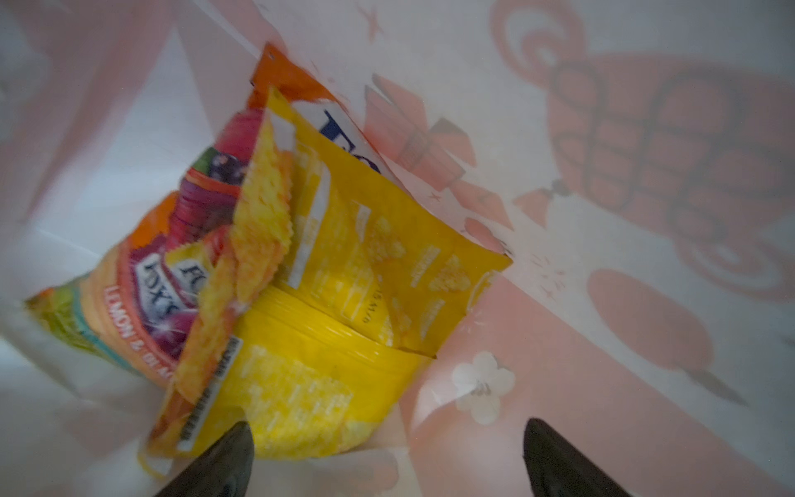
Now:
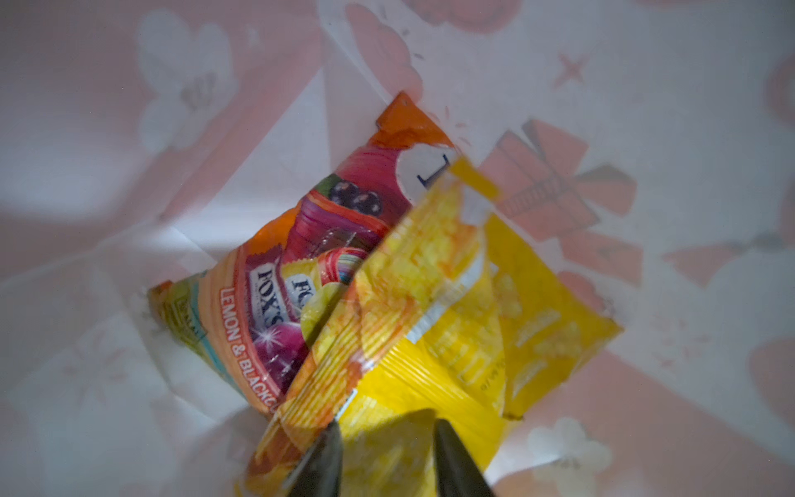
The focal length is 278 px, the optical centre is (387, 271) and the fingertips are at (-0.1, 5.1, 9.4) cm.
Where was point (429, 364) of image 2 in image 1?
[313, 306]
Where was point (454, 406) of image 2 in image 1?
[343, 343]
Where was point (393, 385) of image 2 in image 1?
[279, 331]
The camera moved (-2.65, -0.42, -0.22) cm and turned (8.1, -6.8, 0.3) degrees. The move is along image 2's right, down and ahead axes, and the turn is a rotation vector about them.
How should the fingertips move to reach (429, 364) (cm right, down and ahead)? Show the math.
Same point in image 1: (313, 306)
Lens distortion: small
With the camera's turn undone = (313, 306) rotated by (-8.1, 6.8, -0.3) degrees = (346, 346)
Parallax in x = 346 - 429 = -83 px
Pixels from centre = 346 - 387 = -41 px
Depth = (focal length × move right - pixels from centre × move ahead) / parallax = (278 × (-2.65) - (-41) × (-0.22)) / (-83) = (-736.7 - 9.02) / (-83) = -745.72 / (-83) = 9.0 cm
Right of the camera ≈ 1.4 cm
Down from the camera ≈ 2.8 cm
Offset = (right, down, depth) - fingertips = (1.4, 2.8, 9.0) - (-0.1, 5.1, 9.4) = (1.5, -2.3, -0.4) cm
Between the fingers? no
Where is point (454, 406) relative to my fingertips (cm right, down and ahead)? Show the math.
Same point in image 1: (343, 343)
Lens distortion: small
With the camera's turn undone = (343, 343) rotated by (-8.1, 6.8, -0.3) degrees = (376, 386)
Parallax in x = 376 - 454 = -78 px
Pixels from centre = 376 - 387 = -11 px
Depth = (focal length × move right - pixels from centre × move ahead) / parallax = (278 × (-2.65) - (-11) × (-0.22)) / (-78) = (-736.7 - 2.42) / (-78) = -739.12 / (-78) = 9.5 cm
Right of the camera ≈ 2.3 cm
Down from the camera ≈ 4.3 cm
Offset = (right, down, depth) - fingertips = (2.3, 4.3, 9.5) - (-0.1, 5.1, 9.4) = (2.4, -0.8, 0.1) cm
Between the fingers? maybe
